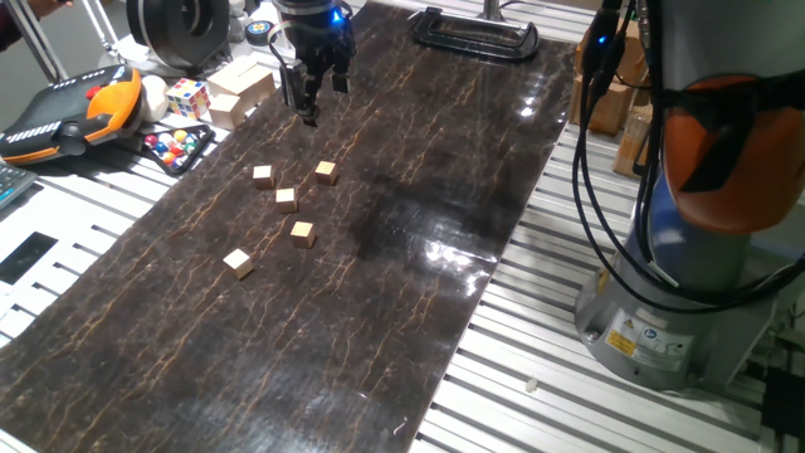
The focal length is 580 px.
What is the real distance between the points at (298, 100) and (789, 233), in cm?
55.5
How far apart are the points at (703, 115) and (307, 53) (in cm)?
47.0
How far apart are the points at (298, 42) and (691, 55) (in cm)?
45.5
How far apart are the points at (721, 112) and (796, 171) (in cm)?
7.8
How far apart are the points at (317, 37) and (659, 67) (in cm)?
40.6
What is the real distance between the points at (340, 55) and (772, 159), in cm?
53.8
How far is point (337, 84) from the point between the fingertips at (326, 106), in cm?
4.4
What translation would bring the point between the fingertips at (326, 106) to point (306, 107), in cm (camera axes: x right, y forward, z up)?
-1.9, -6.0, -1.4
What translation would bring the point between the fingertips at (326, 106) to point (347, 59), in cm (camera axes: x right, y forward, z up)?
3.2, -1.2, 6.4
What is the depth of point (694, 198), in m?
0.50
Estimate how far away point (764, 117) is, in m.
0.45
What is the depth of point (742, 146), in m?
0.46
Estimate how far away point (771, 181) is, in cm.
46.6
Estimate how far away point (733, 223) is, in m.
0.49
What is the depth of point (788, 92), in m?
0.44
